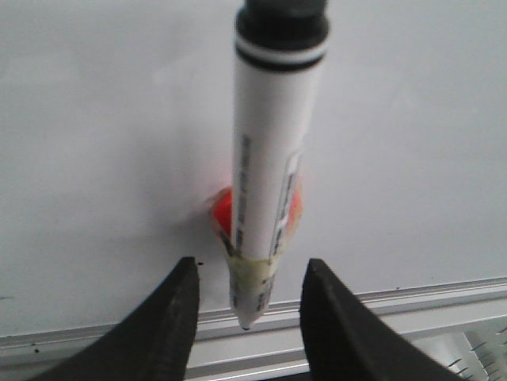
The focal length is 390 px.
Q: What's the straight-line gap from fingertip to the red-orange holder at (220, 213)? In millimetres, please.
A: 24 mm, roughly.
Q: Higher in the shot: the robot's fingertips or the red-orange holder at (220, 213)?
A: In the shot, the red-orange holder at (220, 213) appears higher than the robot's fingertips.
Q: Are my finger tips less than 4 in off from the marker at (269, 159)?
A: yep
